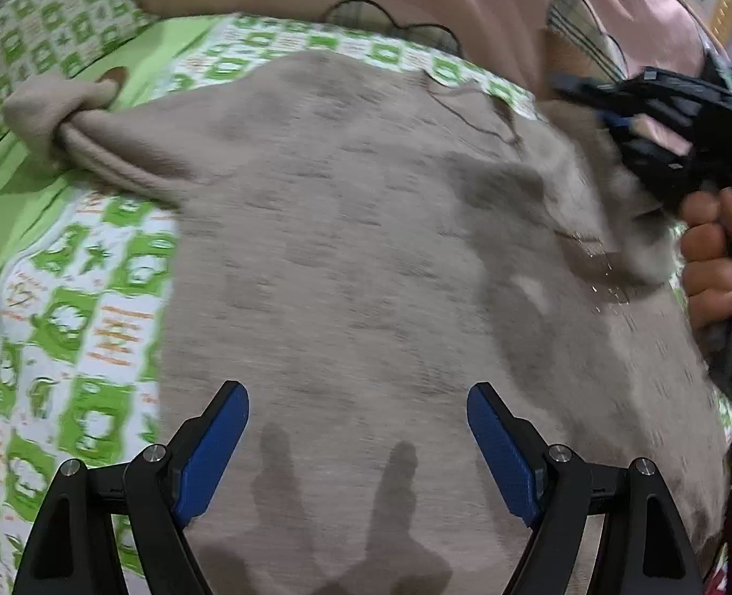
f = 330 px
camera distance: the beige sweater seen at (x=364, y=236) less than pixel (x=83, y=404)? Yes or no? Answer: No.
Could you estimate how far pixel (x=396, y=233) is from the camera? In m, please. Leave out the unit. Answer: 0.225
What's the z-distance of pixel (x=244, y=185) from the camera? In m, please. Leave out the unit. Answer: 0.212
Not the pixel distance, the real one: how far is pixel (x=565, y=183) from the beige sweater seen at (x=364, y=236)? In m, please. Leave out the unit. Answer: 0.257
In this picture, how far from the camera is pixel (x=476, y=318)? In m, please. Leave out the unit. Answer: 0.208
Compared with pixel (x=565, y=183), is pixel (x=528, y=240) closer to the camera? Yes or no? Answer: Yes.
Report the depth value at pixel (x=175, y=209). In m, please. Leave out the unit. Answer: 0.205
